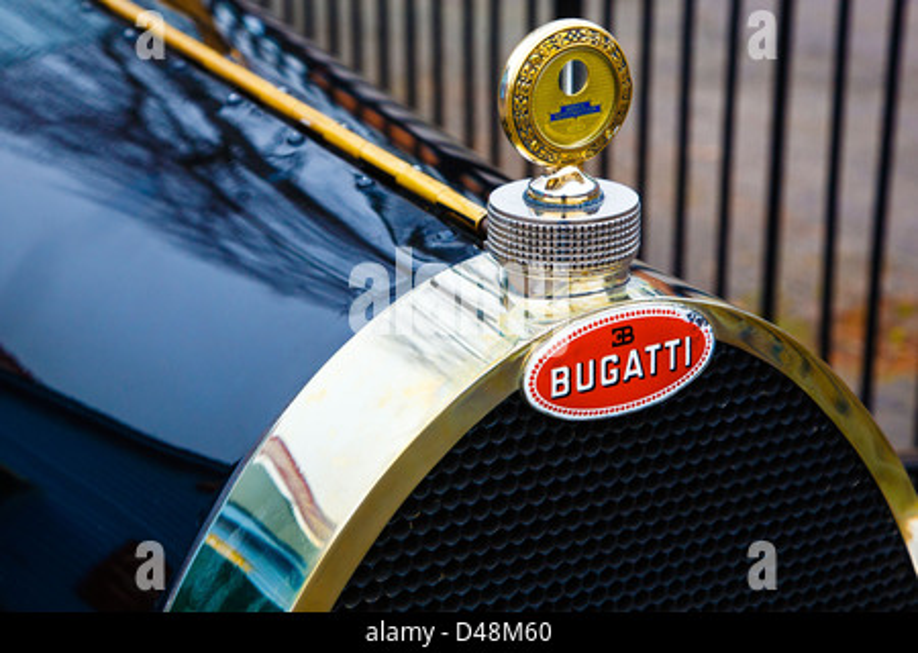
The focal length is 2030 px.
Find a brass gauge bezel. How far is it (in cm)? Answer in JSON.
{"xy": [531, 78], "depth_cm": 101.1}
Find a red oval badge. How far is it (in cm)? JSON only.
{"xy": [619, 362], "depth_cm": 102.8}
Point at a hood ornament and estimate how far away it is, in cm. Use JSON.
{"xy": [562, 139], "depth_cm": 103.6}
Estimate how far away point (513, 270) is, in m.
1.04
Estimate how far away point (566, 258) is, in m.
1.02
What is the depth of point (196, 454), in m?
1.03
